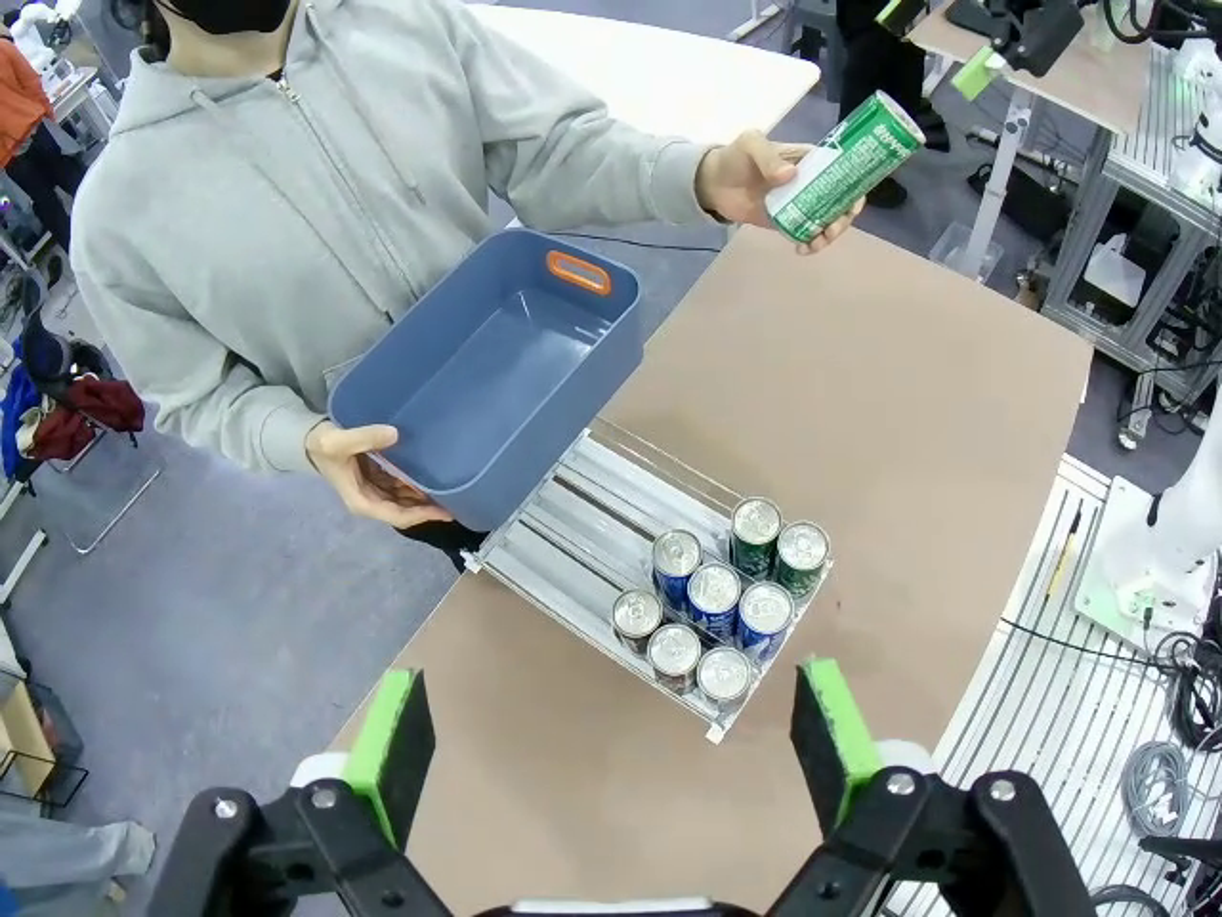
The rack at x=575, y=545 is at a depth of 33.1 in.
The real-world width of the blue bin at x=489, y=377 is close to 11.4 in.
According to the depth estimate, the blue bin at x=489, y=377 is 28.0 in from the camera.
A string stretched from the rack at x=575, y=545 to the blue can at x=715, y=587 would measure 9.4 in.
